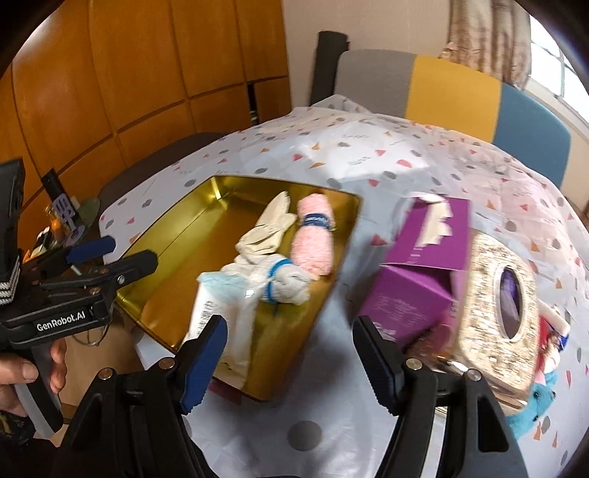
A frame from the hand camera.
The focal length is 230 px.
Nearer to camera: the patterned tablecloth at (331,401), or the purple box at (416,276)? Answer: the purple box
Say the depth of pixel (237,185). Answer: 0.396 meters
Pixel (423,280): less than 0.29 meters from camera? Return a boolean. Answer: true
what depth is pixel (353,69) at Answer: 0.756 meters
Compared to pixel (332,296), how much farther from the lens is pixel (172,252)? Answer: 0.074 meters
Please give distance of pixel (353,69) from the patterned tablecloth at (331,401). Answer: 1.198 meters
